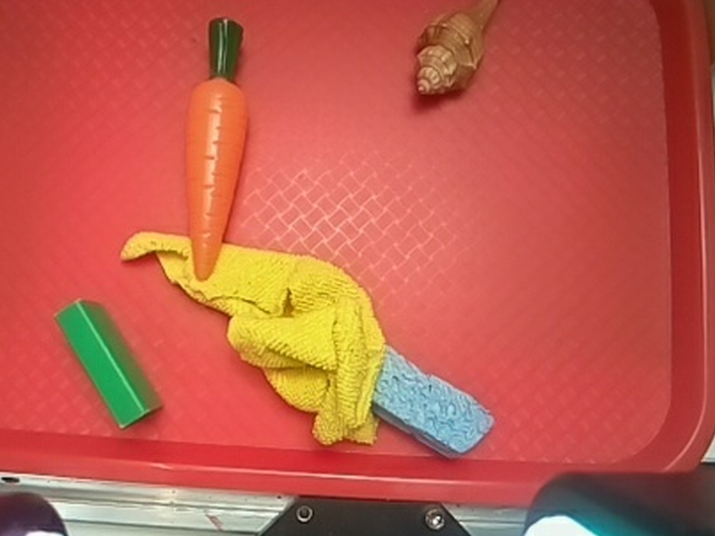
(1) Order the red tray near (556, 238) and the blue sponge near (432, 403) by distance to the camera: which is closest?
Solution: The blue sponge.
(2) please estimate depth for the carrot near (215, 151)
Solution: 0.271 metres.
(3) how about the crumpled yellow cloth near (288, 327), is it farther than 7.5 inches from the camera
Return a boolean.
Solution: True
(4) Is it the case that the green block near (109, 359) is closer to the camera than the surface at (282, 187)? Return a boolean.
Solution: True
